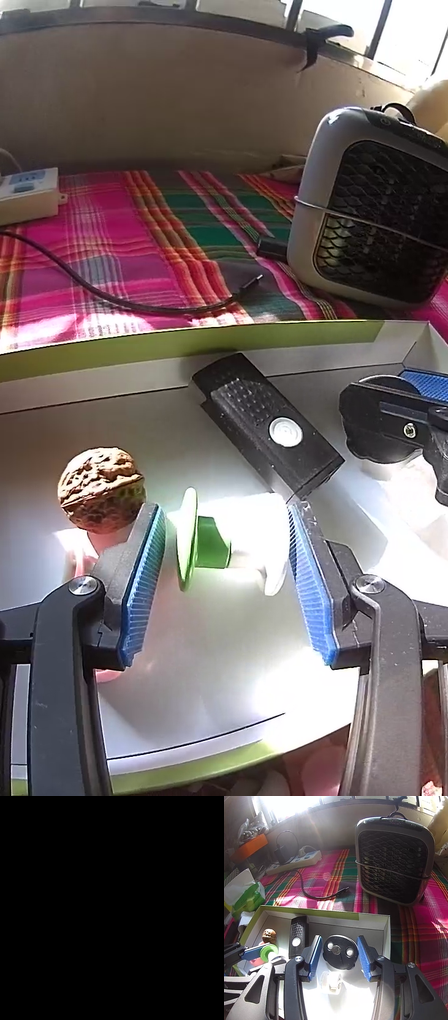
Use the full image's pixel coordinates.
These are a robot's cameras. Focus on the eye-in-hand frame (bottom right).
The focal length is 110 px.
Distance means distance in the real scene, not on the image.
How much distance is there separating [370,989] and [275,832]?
697mm

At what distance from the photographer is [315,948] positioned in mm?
94

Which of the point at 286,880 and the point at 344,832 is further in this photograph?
the point at 344,832

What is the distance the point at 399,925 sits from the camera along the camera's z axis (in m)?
0.135

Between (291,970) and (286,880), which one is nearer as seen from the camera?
(291,970)

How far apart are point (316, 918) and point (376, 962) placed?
0.353ft

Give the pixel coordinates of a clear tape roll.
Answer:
[331, 983]

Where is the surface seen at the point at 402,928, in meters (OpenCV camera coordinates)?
(0.098, 0.030, 0.132)

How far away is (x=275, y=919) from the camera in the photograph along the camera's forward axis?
196mm

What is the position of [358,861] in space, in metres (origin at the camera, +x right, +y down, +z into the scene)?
(0.034, -0.071, 0.147)

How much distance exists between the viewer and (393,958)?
0.109 meters

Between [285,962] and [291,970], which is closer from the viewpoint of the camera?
[291,970]

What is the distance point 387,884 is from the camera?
13.8 centimetres

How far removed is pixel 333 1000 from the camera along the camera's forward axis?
0.294 ft

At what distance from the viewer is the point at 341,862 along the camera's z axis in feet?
0.982

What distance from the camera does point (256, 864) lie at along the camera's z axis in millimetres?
430

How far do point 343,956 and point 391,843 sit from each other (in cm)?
14.2

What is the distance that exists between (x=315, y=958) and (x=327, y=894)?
0.478 feet
